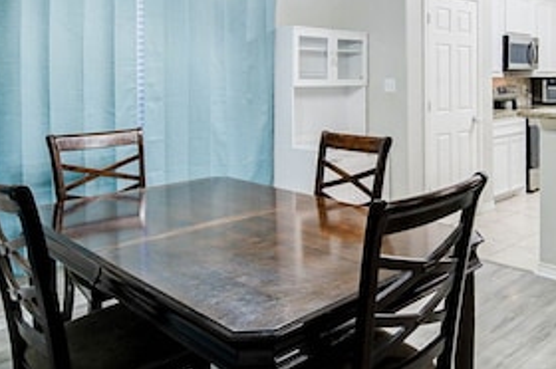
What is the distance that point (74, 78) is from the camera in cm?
338

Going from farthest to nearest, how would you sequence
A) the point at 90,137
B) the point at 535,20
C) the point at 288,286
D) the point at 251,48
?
1. the point at 535,20
2. the point at 251,48
3. the point at 90,137
4. the point at 288,286

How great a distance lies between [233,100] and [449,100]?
184 cm

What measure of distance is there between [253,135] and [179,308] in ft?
8.79

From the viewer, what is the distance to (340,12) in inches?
181

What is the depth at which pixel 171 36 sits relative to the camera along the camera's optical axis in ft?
12.1

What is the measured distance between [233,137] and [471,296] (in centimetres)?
252

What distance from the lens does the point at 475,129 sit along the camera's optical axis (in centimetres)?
478

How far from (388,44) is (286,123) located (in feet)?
3.44

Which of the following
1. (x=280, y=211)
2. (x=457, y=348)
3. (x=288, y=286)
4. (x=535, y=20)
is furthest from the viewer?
(x=535, y=20)

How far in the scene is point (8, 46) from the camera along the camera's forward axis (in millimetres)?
3196

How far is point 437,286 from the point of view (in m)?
1.55

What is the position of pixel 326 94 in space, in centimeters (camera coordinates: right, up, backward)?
(42, 77, -462)

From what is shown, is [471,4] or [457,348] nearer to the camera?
[457,348]

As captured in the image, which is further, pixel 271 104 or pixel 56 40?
pixel 271 104

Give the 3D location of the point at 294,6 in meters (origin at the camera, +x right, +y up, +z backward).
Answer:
(0.14, 1.42, -4.30)

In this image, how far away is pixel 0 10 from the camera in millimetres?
3163

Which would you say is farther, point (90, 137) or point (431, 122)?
point (431, 122)

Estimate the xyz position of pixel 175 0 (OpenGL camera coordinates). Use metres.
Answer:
(-0.64, 1.21, -3.66)

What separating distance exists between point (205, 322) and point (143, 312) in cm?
37

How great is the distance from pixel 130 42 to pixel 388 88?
1.93 metres

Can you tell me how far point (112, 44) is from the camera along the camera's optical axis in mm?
3458

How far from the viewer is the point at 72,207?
2.68m
